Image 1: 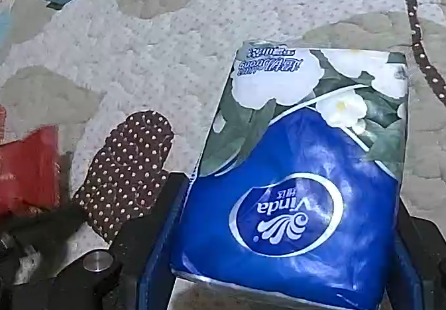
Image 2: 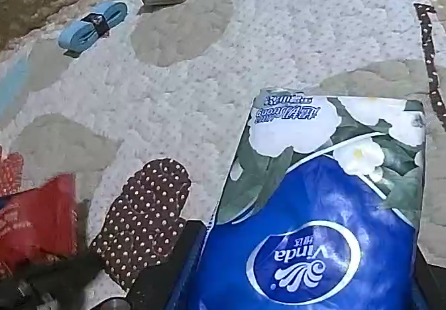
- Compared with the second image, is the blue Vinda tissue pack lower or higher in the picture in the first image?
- higher
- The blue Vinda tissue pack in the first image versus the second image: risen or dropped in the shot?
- risen
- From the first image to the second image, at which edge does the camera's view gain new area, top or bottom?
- top
